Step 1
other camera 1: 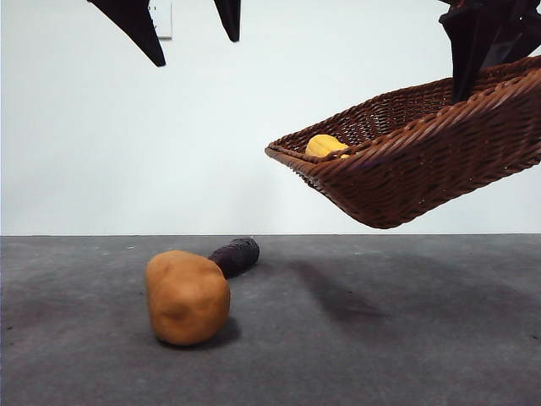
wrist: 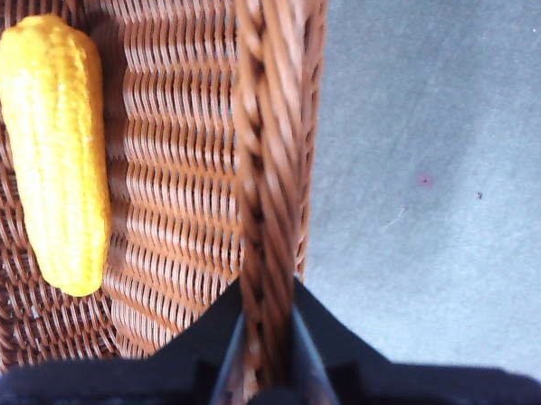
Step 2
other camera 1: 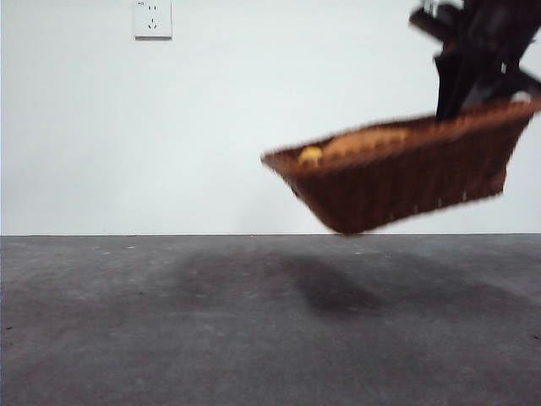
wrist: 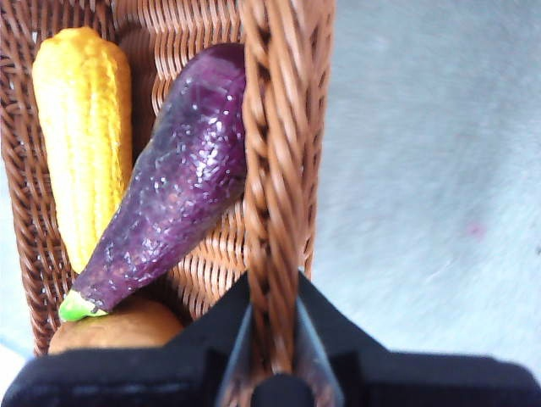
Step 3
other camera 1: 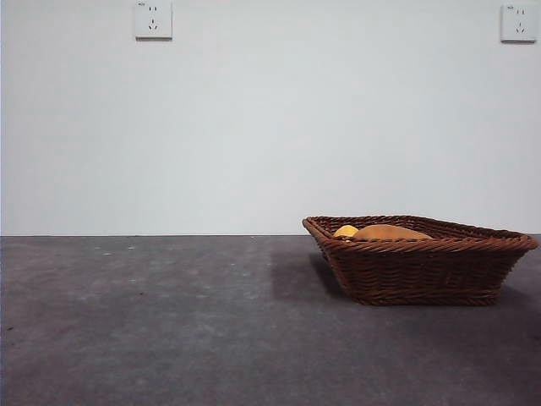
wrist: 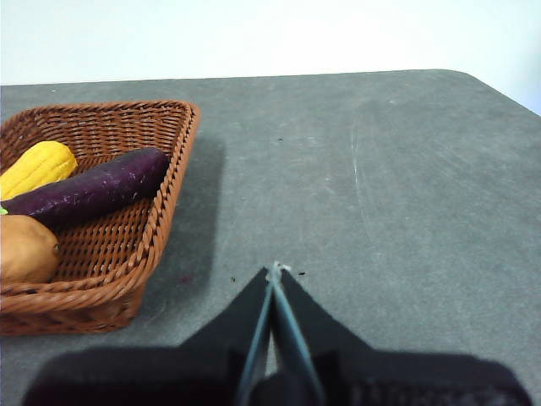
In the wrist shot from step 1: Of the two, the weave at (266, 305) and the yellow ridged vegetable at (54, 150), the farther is the yellow ridged vegetable.
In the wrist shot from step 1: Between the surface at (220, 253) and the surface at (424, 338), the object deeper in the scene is the surface at (424, 338).
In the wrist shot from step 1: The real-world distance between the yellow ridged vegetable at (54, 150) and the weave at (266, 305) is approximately 15.2 centimeters.
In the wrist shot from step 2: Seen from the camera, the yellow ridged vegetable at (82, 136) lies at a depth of 19.4 centimeters.
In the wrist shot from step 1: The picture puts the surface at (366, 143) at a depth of 30.2 centimeters.
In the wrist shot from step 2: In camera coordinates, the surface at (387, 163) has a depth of 27.4 centimeters.
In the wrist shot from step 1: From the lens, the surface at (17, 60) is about 19.0 centimeters away.
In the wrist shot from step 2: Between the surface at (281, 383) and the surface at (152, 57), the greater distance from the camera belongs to the surface at (152, 57).
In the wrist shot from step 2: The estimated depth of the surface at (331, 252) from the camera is 29.7 centimeters.
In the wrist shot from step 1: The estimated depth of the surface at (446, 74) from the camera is 28.7 centimeters.
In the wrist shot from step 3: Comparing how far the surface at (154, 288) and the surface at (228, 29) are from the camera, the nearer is the surface at (154, 288).
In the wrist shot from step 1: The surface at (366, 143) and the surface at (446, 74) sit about 7.2 centimeters from each other.
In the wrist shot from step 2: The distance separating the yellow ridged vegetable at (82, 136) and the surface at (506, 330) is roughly 28.6 centimeters.
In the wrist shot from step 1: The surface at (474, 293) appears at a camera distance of 30.0 centimeters.
